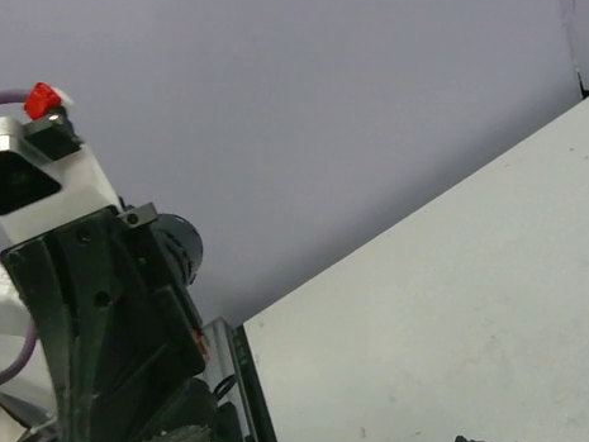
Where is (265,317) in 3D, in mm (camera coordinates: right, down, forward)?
(-43, 146, 772)

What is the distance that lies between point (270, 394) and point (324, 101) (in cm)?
41.2

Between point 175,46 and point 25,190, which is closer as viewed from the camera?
point 25,190

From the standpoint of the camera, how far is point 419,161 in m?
0.809

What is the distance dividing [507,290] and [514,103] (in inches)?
15.60

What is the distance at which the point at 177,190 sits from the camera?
731 millimetres

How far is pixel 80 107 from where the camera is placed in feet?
2.143

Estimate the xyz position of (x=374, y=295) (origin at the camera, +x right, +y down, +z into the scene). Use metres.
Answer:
(0.110, 0.101, 0.679)

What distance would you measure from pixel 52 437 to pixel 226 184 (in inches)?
17.75

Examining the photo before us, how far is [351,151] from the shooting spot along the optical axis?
30.43 inches

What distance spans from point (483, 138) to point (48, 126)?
0.731 metres

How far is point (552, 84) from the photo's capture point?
814 millimetres

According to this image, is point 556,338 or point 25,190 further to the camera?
point 556,338

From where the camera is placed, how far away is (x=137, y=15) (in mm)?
626

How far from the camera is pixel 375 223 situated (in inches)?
32.86

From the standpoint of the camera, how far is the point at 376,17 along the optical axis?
0.700 meters

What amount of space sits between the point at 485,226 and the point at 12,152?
0.579 meters

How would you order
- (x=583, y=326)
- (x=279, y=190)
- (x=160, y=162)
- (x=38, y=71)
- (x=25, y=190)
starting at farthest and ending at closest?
(x=279, y=190), (x=160, y=162), (x=38, y=71), (x=583, y=326), (x=25, y=190)

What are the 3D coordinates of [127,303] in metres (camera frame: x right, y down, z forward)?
(-0.081, 0.040, 0.250)

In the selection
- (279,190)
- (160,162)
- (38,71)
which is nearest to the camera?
(38,71)

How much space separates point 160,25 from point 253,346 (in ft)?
1.490

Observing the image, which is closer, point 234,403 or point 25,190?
point 25,190

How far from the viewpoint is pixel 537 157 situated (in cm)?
71.2
